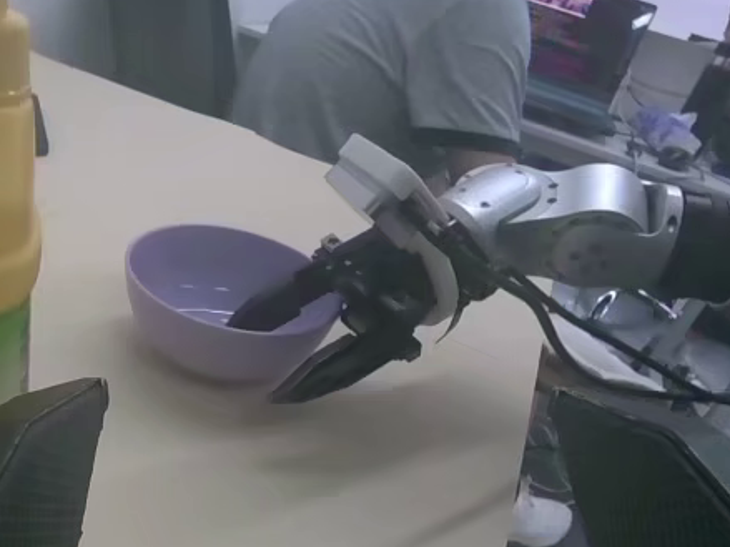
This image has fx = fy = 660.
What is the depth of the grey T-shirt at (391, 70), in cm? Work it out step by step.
Actual span ≈ 40.0 cm
Endpoints: (246, 70), (526, 70)
Span in pixels = 526 - 246 = 280 px
Depth = focal length * actual span / span in pixels = 660 * 40.0 / 280 = 94.3 cm
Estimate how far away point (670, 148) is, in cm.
118.3
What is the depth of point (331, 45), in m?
0.91
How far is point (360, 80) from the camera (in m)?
0.91
